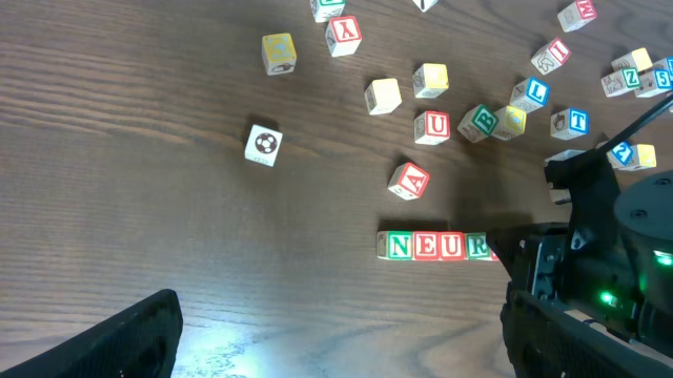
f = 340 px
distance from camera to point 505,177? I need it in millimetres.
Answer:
About 438 mm
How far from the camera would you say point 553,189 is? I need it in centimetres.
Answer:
About 27.6 cm
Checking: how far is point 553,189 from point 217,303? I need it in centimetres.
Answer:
About 32.1 cm
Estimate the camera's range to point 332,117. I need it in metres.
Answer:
About 0.392 m
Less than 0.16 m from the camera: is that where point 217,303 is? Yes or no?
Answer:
No
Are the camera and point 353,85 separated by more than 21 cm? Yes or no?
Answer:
Yes
